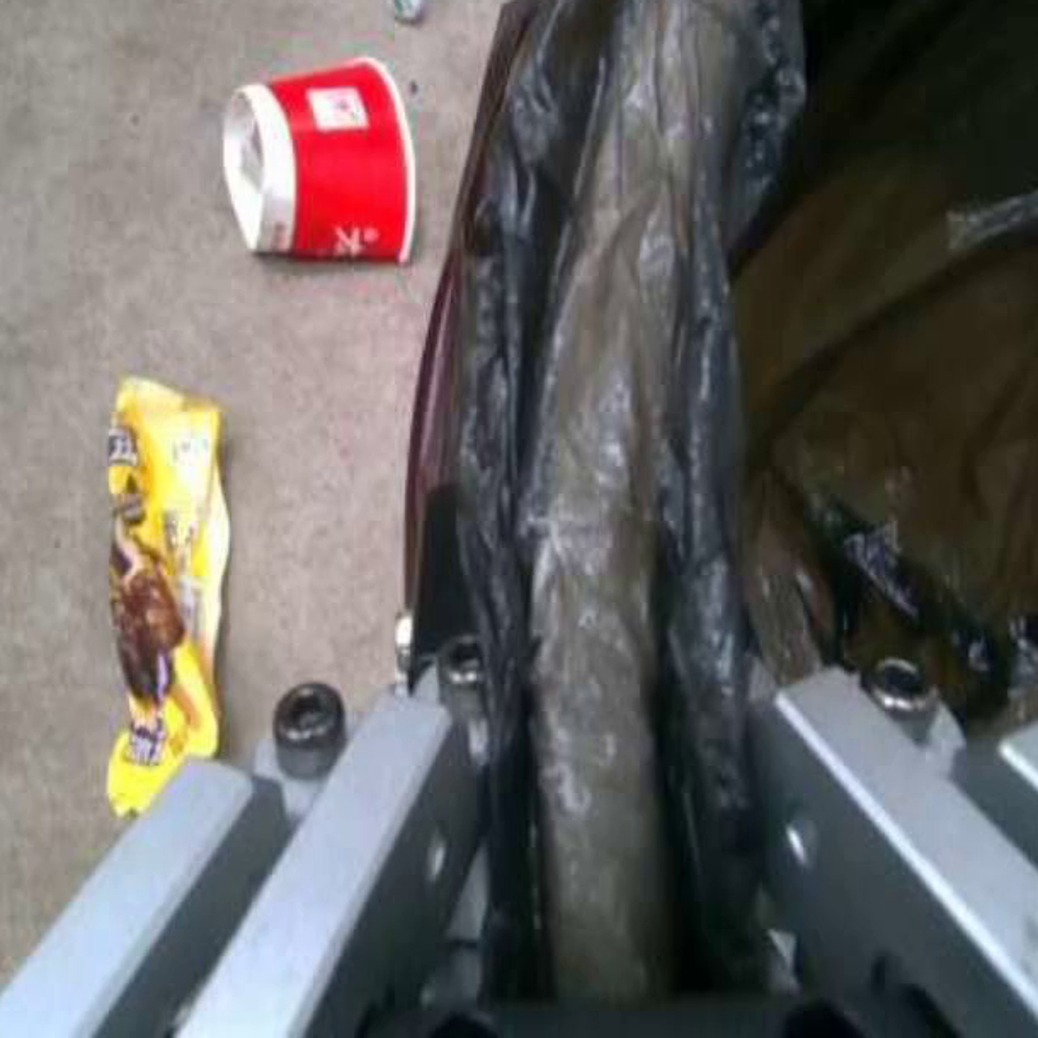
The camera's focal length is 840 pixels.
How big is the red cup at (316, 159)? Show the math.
True size ≈ 14.6 cm
Opposite edges: (223, 159), (414, 159)
Size in pixels = 414 - 223 = 191 px
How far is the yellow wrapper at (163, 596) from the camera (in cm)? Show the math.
True size ≈ 5.8 cm
Opposite edges: (111, 596), (220, 596)
Size in pixels = 220 - 111 = 109 px
Distance from the camera = focal length * true size / size in pixels = 840 * 5.8 / 109 = 44.7 cm
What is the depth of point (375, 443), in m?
0.540
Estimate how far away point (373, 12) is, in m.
0.824
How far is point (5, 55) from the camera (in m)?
0.731
